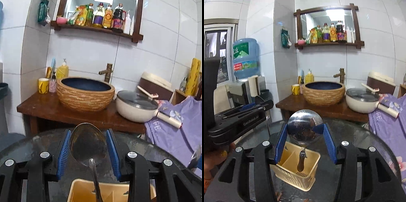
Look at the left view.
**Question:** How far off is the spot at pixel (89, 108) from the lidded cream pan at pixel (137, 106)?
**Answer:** About 10.5 inches.

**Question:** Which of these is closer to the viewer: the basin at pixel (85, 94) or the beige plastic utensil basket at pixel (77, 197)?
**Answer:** The beige plastic utensil basket, I think.

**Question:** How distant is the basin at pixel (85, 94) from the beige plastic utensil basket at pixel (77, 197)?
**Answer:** Around 20.1 inches.

